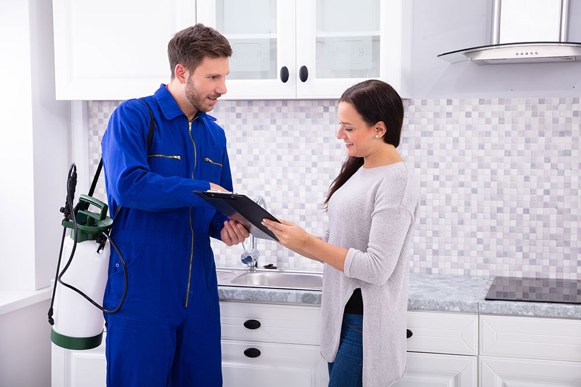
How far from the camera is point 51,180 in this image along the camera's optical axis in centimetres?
252

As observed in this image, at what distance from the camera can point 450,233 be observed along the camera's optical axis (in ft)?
7.90

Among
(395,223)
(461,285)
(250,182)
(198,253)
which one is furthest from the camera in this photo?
(250,182)

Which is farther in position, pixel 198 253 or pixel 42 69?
pixel 42 69

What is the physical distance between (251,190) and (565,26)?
1.43 meters

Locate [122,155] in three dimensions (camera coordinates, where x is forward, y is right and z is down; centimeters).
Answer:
(156, -47, -10)

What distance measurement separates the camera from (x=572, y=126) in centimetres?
228

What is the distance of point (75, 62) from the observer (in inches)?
91.4

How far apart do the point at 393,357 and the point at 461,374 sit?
22.0 inches

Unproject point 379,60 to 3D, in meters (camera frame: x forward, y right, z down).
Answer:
(2.15, 0.34, -0.51)

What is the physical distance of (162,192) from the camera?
5.06 ft

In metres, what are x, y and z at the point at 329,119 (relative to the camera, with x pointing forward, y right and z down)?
(2.50, 0.17, -0.33)

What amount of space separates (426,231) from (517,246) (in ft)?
1.23

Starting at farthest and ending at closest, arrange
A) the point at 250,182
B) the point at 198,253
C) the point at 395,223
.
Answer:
the point at 250,182 > the point at 198,253 > the point at 395,223

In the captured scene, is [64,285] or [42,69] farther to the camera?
[42,69]

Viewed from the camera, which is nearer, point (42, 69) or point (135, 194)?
point (135, 194)

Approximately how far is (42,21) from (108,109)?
0.48 meters

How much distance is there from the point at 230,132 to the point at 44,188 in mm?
855

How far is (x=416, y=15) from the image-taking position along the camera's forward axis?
239 centimetres

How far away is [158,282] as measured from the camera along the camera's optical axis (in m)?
1.66

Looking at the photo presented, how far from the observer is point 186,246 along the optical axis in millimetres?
1716

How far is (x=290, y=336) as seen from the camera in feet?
6.61

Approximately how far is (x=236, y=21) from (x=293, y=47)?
0.27 meters
